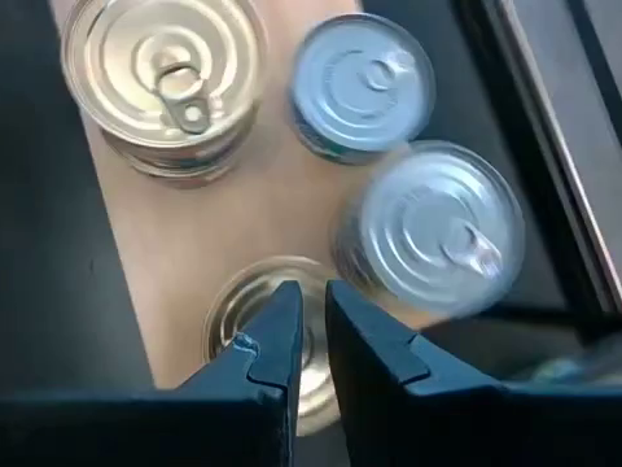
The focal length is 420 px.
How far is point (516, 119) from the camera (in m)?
0.35
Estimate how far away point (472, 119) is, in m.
0.35
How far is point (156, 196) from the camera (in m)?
0.26
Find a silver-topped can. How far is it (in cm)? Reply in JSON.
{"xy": [163, 57], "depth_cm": 18.8}
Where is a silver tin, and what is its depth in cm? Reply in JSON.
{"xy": [363, 91], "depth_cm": 26.1}
